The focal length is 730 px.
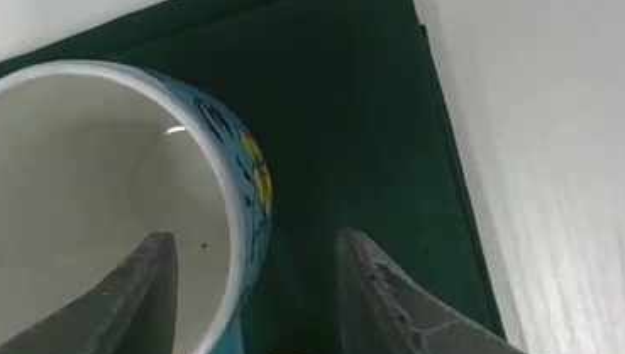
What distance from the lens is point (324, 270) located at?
0.26 meters

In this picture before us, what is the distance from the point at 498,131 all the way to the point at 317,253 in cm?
7.6

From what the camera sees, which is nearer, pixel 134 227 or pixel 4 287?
pixel 4 287

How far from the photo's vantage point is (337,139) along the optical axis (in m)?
0.26

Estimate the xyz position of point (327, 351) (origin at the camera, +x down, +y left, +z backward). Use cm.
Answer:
(6.2, -0.5, -26.3)

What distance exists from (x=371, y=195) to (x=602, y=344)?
3.70 inches

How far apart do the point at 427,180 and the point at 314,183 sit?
0.128ft

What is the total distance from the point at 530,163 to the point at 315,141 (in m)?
0.07

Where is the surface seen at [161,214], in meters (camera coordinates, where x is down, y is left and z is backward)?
(0.013, 0.055, -0.263)

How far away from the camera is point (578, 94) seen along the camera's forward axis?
0.827ft

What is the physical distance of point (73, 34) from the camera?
272mm

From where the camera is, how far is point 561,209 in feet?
0.84

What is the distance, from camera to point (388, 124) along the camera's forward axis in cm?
25.3

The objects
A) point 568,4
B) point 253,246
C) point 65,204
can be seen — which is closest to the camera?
point 253,246

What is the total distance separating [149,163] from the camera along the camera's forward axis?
0.852 feet

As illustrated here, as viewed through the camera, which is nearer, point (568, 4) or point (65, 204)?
point (65, 204)

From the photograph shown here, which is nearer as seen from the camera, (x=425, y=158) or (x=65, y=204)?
(x=65, y=204)

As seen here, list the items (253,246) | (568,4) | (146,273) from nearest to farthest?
(146,273) → (253,246) → (568,4)

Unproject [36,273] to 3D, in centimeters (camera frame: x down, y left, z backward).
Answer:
(2.7, 7.7, -19.8)

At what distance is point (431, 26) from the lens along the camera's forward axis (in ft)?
0.84

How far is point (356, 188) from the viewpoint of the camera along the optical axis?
0.843 feet

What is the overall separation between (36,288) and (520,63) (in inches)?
6.76

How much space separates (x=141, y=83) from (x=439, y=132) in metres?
0.12
